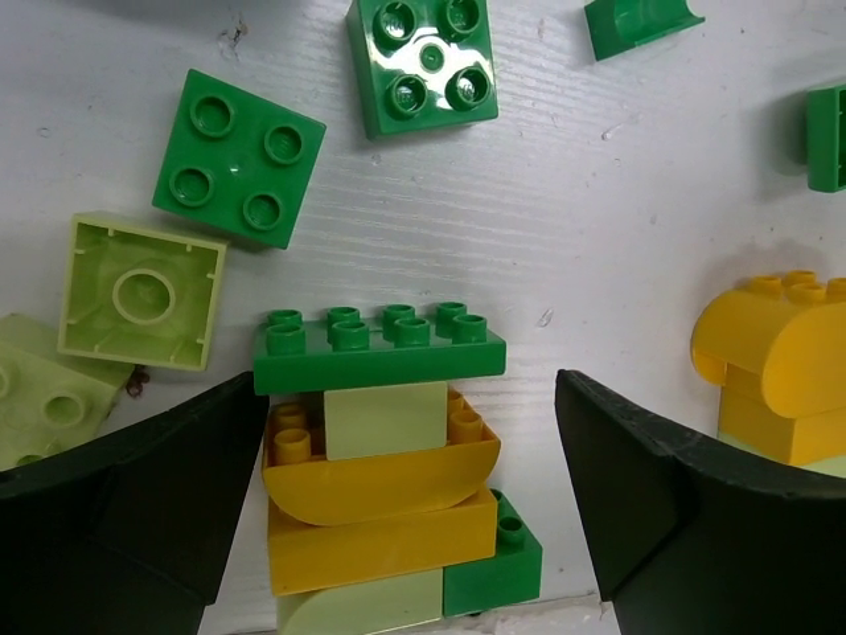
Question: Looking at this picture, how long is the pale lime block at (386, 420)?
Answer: ~0.030 metres

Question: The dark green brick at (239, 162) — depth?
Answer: ~0.118 metres

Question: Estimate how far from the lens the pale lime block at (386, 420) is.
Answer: ~0.128 metres

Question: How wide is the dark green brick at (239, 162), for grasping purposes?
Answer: ~0.031 metres

